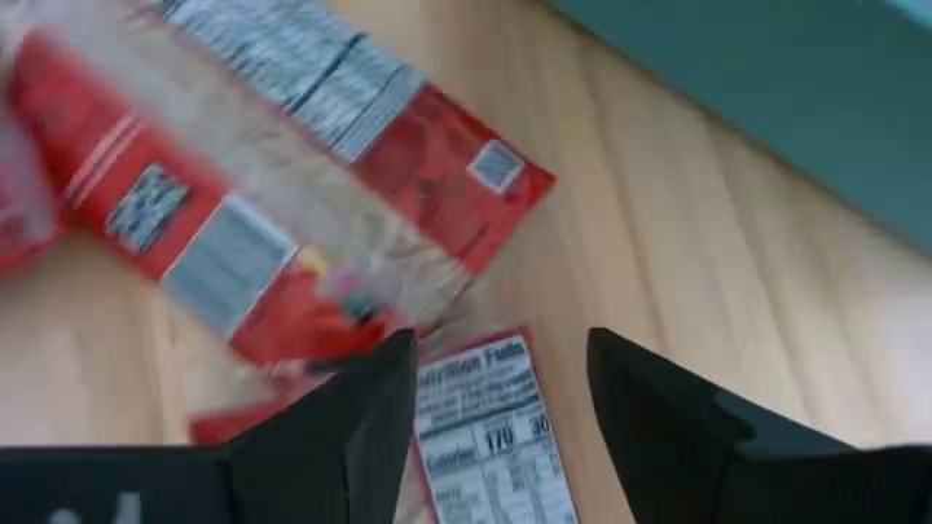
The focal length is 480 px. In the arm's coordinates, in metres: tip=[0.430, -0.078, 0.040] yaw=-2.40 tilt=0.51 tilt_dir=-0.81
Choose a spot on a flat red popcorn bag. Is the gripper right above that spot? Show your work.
Flat red popcorn bag: pixel (474, 401)
Spot straight below the gripper: (497, 343)
Offset right in the picture ≈ -0.007 m
Offset up in the picture ≈ -0.017 m
Picture right, in the arm's axes = (cos(yaw), sin(yaw)) = (cos(-2.40), sin(-2.40)) = (-0.737, -0.675)
Picture up, in the arm's axes = (-sin(yaw), cos(yaw)) = (0.675, -0.737)
Move = offset right · picture right + offset up · picture up = -0.007 · (-0.737, -0.675) + (-0.017) · (0.675, -0.737) = (-0.006, 0.017) m
Goal = tip + move = (0.430, -0.078) + (-0.006, 0.017) = (0.424, -0.061) m
Distance to move = √((-0.006)² + 0.017²) = 0.018 m
Lined up (within 0.02 m)? 0.018 < 0.02, so yes
